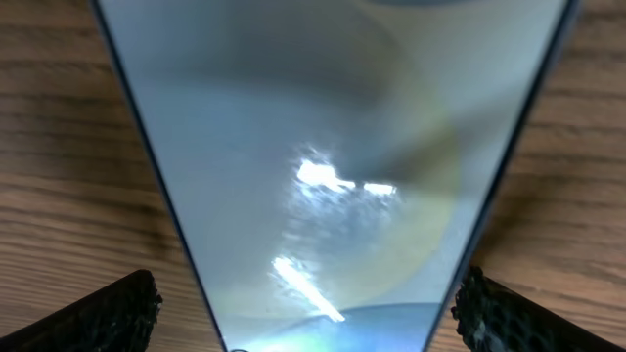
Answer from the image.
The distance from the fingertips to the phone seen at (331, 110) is 5.7 cm.
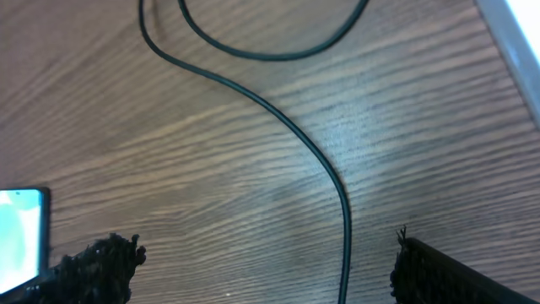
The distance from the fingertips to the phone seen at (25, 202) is 30.9 cm.
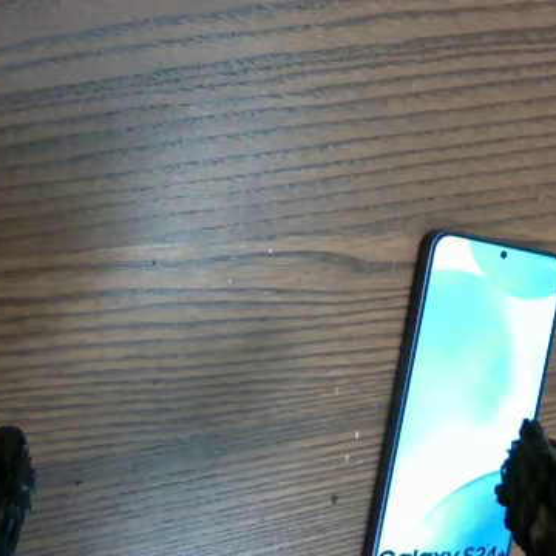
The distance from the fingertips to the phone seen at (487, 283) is 15.6 cm.
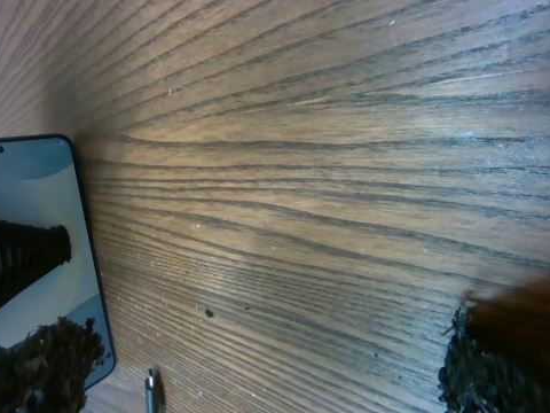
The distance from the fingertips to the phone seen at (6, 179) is 17.4 cm.
